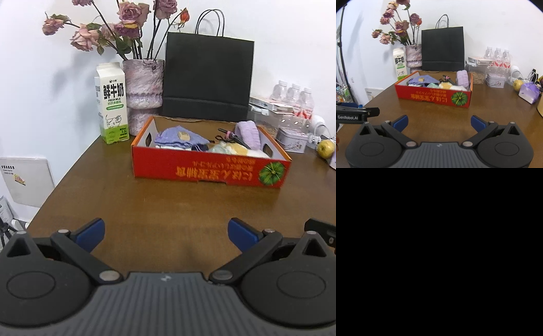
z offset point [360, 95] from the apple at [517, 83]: 73.6cm
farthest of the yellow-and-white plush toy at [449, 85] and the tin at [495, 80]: The tin
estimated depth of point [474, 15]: 42.8cm
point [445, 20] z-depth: 49.3cm
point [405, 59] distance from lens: 56.3cm
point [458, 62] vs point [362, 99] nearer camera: Point [458, 62]
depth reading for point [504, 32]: 41.9cm
